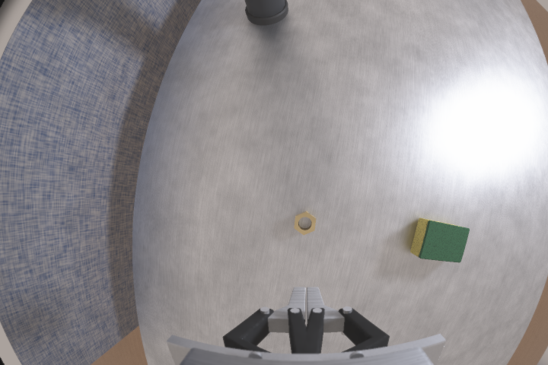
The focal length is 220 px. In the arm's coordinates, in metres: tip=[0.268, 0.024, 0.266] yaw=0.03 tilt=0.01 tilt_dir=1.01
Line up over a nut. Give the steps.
Nut: pixel (307, 229)
Spot straight below the gripper: (304, 232)
Offset right in the picture ~ 0.005 m
Offset up in the picture ~ 0.004 m
Picture right, in the arm's axes = (cos(yaw), sin(yaw)) = (cos(0.03), sin(0.03)) = (1.000, 0.030)
Picture up, in the arm's axes = (-sin(yaw), cos(yaw)) = (-0.030, 1.000)
Move = offset right * picture right + offset up * picture up = 0.005 * (1.000, 0.030) + 0.004 * (-0.030, 1.000) = (0.005, 0.004) m
Goal = tip + move = (0.268, 0.024) + (0.005, 0.004) = (0.273, 0.028) m
Length of the move = sqrt(0.005**2 + 0.004**2) = 0.006 m
Lined up to begin with (within 0.02 m)? 0.006 < 0.02, so yes
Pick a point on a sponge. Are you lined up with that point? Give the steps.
Sponge: pixel (439, 241)
Spot straight below the gripper: (304, 232)
Offset right in the picture ~ 0.225 m
Offset up in the picture ~ -0.025 m
Picture right, in the arm's axes = (cos(yaw), sin(yaw)) = (cos(0.03), sin(0.03)) = (1.000, 0.030)
Picture up, in the arm's axes = (-sin(yaw), cos(yaw)) = (-0.030, 1.000)
Move = offset right * picture right + offset up * picture up = 0.225 * (1.000, 0.030) + (-0.025) * (-0.030, 1.000) = (0.226, -0.018) m
Goal = tip + move = (0.268, 0.024) + (0.226, -0.018) = (0.494, 0.006) m
Length of the move = sqrt(0.226**2 + (-0.018)**2) = 0.227 m
Lined up (within 0.02 m)? 0.227 >= 0.02, so no
